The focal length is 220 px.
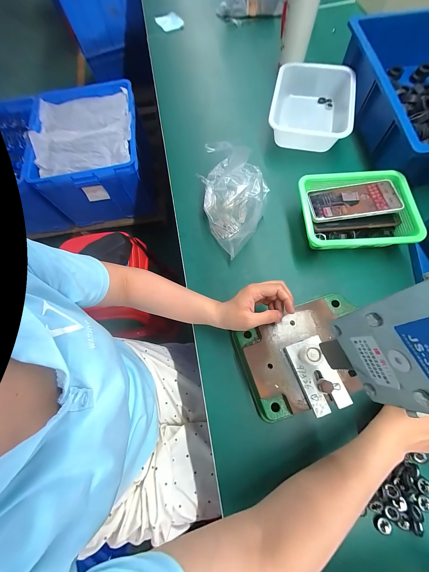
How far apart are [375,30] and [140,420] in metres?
1.072

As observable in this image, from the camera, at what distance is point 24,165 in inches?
40.78

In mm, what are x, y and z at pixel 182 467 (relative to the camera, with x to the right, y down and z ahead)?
(-65, 366, 451)

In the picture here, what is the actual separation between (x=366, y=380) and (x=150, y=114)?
1.979m

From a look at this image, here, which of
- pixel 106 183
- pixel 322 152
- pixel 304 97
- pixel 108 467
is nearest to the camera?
pixel 108 467

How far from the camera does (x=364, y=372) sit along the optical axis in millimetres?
192

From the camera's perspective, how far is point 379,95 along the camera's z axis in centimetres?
49.1

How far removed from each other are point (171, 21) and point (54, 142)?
69.6cm

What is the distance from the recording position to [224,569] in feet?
0.679

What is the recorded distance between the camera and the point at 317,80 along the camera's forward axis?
58.7cm

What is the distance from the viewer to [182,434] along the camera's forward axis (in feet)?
1.605

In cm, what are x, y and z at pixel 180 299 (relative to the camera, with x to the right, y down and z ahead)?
(-5.9, 2.4, 39.1)

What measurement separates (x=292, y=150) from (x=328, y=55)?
20.11 inches

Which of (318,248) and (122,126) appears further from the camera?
(122,126)

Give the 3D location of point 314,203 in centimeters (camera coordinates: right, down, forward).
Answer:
(20.0, -16.5, 44.9)

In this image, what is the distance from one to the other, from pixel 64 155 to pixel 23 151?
212 millimetres

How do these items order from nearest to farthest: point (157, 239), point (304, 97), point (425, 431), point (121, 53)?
point (425, 431) < point (304, 97) < point (157, 239) < point (121, 53)

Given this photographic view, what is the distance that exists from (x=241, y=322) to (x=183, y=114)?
4.325 ft

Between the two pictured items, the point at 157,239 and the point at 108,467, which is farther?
the point at 157,239

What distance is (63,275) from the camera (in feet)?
0.945

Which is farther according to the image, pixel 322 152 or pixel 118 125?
pixel 118 125

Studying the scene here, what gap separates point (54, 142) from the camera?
1.041m

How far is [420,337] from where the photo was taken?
12.9 cm
